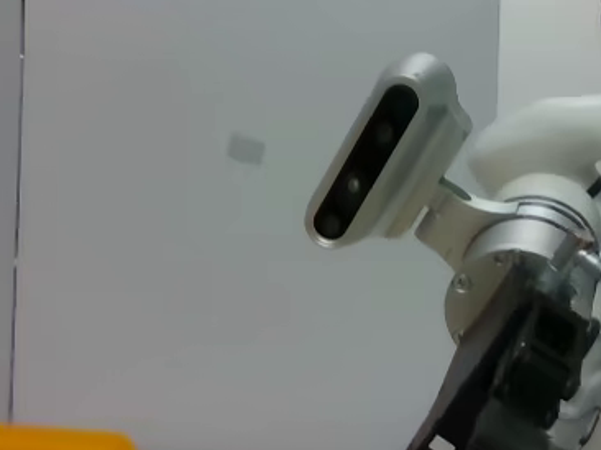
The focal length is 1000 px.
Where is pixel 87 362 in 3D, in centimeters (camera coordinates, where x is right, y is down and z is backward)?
(-18.1, 11.7, -85.4)

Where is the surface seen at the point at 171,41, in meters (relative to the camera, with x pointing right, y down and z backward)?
(-0.108, -0.154, -0.833)

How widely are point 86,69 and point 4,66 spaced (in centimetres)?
6.7

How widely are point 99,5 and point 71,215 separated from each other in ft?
0.595

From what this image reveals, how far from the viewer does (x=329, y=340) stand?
0.825 m

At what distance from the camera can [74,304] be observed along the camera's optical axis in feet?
2.800

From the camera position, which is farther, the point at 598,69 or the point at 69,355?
the point at 598,69

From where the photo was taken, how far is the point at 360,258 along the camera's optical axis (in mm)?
818

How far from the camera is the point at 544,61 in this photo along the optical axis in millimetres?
2392

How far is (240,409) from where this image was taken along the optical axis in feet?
2.751

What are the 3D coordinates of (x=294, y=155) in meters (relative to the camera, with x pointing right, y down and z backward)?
(-0.005, -0.058, -0.824)

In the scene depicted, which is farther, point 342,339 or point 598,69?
point 598,69

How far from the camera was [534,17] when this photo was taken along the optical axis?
2.387m

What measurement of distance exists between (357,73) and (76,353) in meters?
0.336

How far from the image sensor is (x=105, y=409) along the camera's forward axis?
2.804ft

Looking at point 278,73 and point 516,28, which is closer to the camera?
point 278,73

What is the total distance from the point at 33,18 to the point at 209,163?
198mm

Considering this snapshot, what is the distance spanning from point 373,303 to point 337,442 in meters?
0.118

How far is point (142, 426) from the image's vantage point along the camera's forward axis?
2.792 ft

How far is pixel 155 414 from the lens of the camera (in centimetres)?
84.9

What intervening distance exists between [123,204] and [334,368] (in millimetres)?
223
